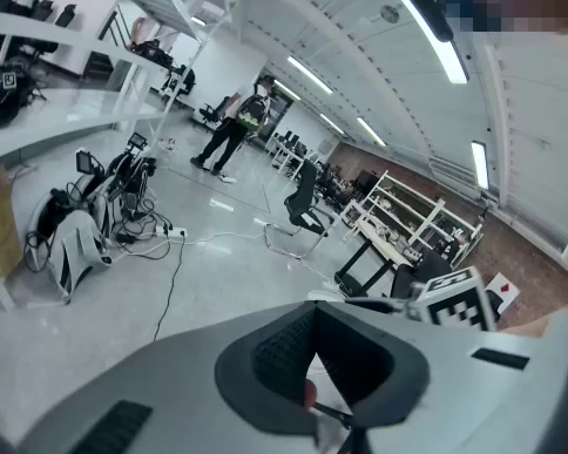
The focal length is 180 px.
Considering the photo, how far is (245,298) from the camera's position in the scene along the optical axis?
127.6 cm

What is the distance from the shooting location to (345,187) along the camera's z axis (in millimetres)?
5155

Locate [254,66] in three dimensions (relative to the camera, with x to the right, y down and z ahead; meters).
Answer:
(-1.093, -4.886, 4.270)

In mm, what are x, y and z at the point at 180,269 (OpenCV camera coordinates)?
(-722, 294, 1156)

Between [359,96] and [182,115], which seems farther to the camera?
[182,115]

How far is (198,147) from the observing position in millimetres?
3361

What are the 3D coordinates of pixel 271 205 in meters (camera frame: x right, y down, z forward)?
(-0.217, -0.365, 3.064)

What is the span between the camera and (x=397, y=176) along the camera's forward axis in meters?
4.848

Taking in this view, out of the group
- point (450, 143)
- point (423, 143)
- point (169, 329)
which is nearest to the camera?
point (169, 329)

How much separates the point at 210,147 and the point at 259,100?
41.49 inches

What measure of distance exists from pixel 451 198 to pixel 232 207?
536.6cm

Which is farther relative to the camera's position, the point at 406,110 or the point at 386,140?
the point at 386,140

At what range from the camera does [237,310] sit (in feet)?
3.804

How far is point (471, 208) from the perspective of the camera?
3.050 metres

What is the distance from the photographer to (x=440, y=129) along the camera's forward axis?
7.955 feet

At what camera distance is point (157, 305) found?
2.874ft

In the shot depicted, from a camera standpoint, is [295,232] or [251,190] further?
[251,190]

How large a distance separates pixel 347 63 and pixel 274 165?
3663 millimetres

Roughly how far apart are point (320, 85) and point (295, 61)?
820mm

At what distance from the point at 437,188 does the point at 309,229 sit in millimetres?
4670

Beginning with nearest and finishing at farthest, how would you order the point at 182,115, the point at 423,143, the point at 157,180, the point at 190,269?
the point at 190,269, the point at 157,180, the point at 423,143, the point at 182,115

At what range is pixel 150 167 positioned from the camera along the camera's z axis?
1171 mm

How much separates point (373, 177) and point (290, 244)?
4.143 m
